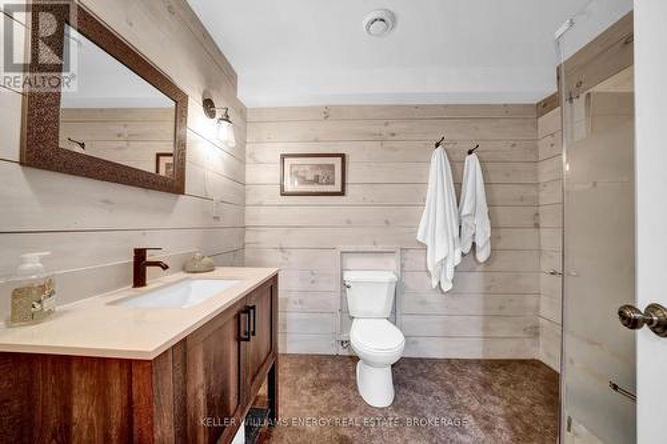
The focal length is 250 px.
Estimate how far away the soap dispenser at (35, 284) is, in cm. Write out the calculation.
Endpoints: (32, 252), (31, 324)
True size ≈ 18.1 cm
Size in pixels = √((32 − 31)² + (324 − 252)²) = 72 px
Distance = focal length × true size / size in pixels = 250 × 18.1 / 72 = 62.8 cm
